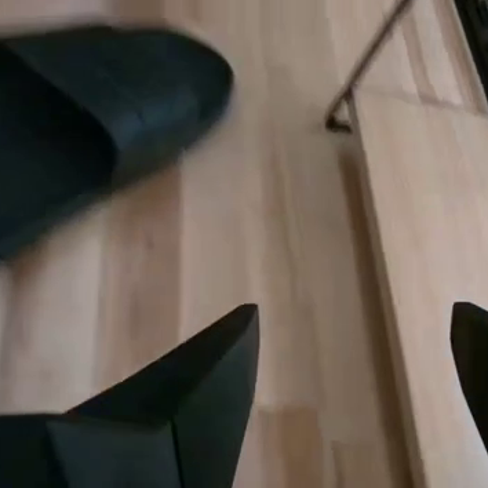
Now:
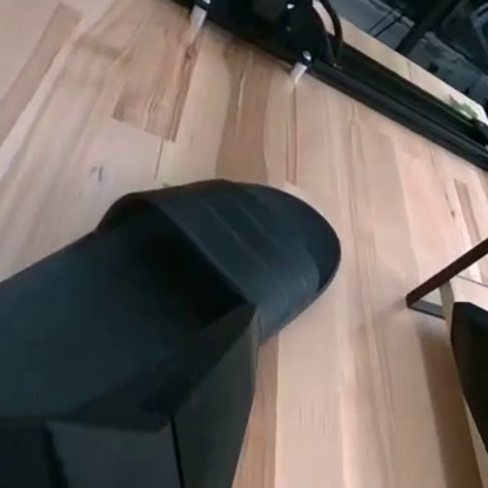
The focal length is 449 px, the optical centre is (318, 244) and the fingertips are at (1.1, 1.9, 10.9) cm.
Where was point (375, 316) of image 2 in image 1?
[288, 143]
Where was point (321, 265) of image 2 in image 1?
[204, 100]
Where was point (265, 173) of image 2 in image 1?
[162, 7]
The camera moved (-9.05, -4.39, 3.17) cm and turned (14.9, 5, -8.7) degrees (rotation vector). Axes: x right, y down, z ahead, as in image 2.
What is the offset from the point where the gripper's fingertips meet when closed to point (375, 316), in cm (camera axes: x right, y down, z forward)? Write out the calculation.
In image 1: (288, 143)
Lens distortion: small
With the camera's turn undone = (288, 143) rotated by (-14.9, -5, 8.7) degrees = (256, 254)
Shift in x = 256 − 375 = -119 px
Pixels from centre = 256 − 318 = -62 px
Depth = (focal length × move right − pixels from centre × move ahead) / shift = (449 × (-9.05) − (-62) × 3.17) / (-119) = (-4063.45 − (-196.54)) / (-119) = -3866.91 / (-119) = 32.5 cm
Right of the camera = (x − centre x) × depth / focal length = (375 − 318) × 32.5 / 449 = 4.1 cm
Down from the camera = (y − centre y) × depth / focal length = (316 − 244) × 32.5 / 449 = 5.2 cm
Offset = (right, down, depth) − fingertips = (4.1, 5.2, 32.5) − (1.1, 1.9, 10.9) = (3.0, 3.3, 21.6) cm
Between the fingers? no
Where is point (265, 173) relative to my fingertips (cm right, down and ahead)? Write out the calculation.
In image 1: (162, 7)
Lens distortion: small
With the camera's turn undone = (162, 7) rotated by (-14.9, -5, 8.7) degrees = (162, 115)
Shift in x = 162 − 265 = -103 px
Pixels from centre = 162 − 318 = -156 px
Depth = (focal length × move right − pixels from centre × move ahead) / shift = (449 × (-9.05) − (-156) × 3.17) / (-103) = (-4063.45 − (-494.52)) / (-103) = -3568.93 / (-103) = 34.6 cm
Right of the camera = (x − centre x) × depth / focal length = (265 − 318) × 34.6 / 449 = -4.1 cm
Down from the camera = (y − centre y) × depth / focal length = (173 − 244) × 34.6 / 449 = -5.5 cm
Offset = (right, down, depth) − fingertips = (-4.1, -5.5, 34.6) − (1.1, 1.9, 10.9) = (-5.2, -7.4, 23.7) cm
Between the fingers? no
